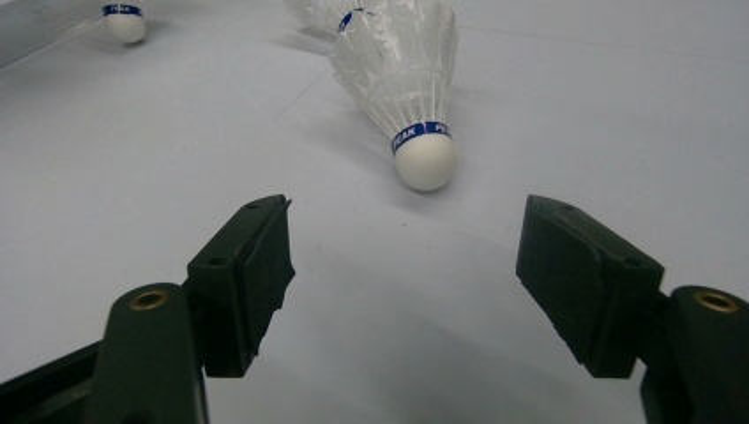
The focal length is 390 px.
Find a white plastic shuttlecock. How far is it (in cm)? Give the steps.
Location: (133, 30)
Edges: (107, 24), (143, 18)
Span in pixels = √((143 − 107)² + (24 − 18)²) = 36 px
True span ≈ 2.5 cm
Depth = focal length × true span / span in pixels = 390 × 2.5 / 36 = 27.1 cm
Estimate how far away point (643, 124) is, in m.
0.184
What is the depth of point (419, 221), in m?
0.157
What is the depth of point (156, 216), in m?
0.174
